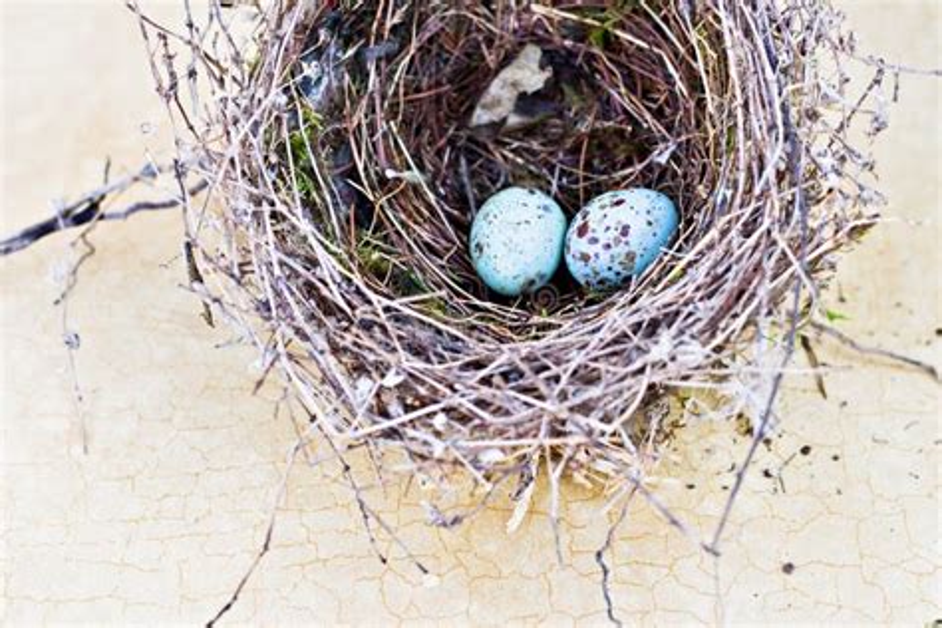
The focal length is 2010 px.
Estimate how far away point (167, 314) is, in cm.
41.4
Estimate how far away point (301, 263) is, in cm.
36.9
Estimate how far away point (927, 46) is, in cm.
43.9
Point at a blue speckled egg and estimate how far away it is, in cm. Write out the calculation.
Position in the image: (517, 241)
Opposite edges: (501, 293), (533, 189)
Size in the image = sqrt((533 - 501)^2 + (293 - 189)^2) = 109 px
True size: about 2.1 cm
Depth = focal length * true size / size in the image = 2010 * 2.1 / 109 = 38.7 cm
